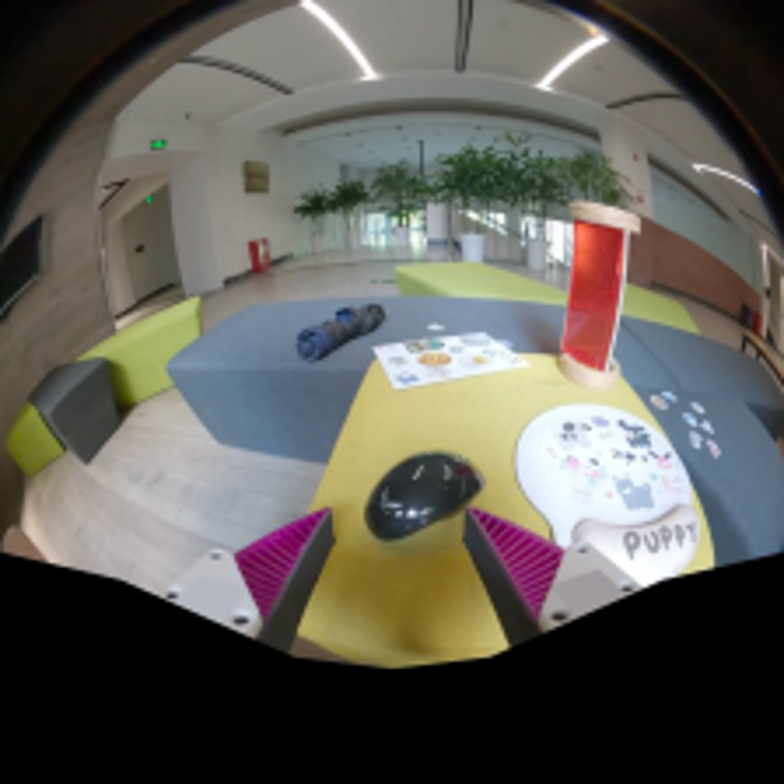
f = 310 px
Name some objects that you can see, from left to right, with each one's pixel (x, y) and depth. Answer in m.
framed wall picture: [257, 173], 4.030 m
red fire extinguisher box: [257, 250], 4.527 m
green potted plant: [313, 204], 5.355 m
green potted plant: [348, 197], 5.216 m
green potted plant: [397, 190], 5.026 m
green bench: [414, 278], 1.213 m
black computer mouse: [421, 491], 0.221 m
green potted plant: [470, 180], 2.991 m
green potted plant: [589, 176], 2.614 m

